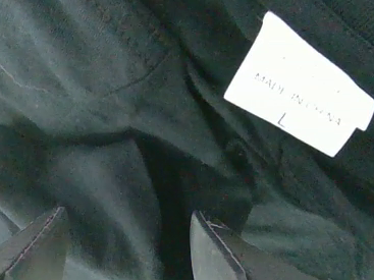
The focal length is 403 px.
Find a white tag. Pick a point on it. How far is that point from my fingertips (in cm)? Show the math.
Where the fingertips would meet: at (128, 216), depth ≈ 14.9 cm
White tag: at (298, 83), depth ≈ 9.5 cm
Ahead = object depth - fingertip depth = 9.5 - 14.9 = -5.4 cm
Right of the fingertips ≈ 4.2 cm
Down from the fingertips ≈ -3.8 cm
Straight-line distance = √(ahead² + right² + down²) = √((-5.4)² + 4.2² + (-3.8)²) = 7.8 cm
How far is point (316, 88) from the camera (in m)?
0.095
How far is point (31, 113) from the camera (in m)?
0.158
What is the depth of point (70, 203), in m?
0.162
